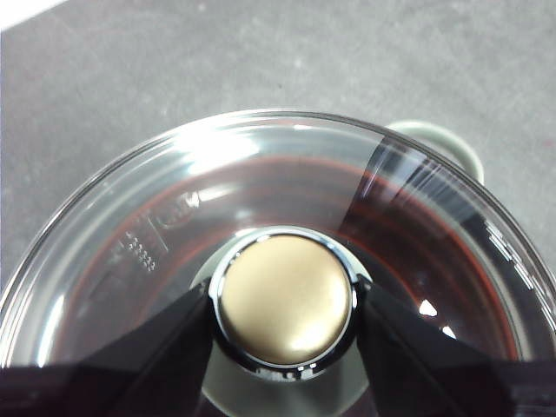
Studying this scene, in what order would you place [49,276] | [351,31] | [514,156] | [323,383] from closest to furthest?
[323,383] → [49,276] → [514,156] → [351,31]

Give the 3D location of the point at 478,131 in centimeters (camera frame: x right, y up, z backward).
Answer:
(19.4, 7.8, -39.7)

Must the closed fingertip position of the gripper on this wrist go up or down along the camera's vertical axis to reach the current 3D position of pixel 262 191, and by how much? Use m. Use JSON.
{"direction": "up", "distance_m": 0.037}

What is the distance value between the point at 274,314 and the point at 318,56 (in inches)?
15.76

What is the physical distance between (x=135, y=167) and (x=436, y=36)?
1.333ft

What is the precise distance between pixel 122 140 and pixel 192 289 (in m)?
0.317

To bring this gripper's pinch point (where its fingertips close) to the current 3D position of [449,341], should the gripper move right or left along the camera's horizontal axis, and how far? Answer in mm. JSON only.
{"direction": "right", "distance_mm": 37}

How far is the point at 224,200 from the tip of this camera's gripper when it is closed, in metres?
0.097

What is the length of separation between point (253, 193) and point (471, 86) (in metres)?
0.325

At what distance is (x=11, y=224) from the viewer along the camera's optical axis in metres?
0.351

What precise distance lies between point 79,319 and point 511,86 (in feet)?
1.490

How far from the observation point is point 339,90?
0.424 meters

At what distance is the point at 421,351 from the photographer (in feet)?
0.278

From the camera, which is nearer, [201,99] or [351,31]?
[201,99]

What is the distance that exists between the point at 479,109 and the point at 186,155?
1.082ft

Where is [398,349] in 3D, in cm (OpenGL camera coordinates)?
(2.8, -3.4, -9.6)

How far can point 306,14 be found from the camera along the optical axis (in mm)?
487

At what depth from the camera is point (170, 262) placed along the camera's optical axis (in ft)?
0.703

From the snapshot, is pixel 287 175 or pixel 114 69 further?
pixel 114 69

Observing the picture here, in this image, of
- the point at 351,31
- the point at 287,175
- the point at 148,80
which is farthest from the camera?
the point at 351,31

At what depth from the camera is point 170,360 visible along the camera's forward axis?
95 mm

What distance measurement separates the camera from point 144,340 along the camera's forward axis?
8.9cm

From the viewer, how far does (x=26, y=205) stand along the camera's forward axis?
0.360 m

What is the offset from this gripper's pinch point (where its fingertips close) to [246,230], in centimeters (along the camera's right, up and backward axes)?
(-2.1, 1.5, -8.8)

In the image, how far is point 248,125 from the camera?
222 mm

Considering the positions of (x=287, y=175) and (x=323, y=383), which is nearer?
(x=323, y=383)

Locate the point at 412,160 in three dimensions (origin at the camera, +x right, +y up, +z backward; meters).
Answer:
(0.068, 0.026, -0.209)
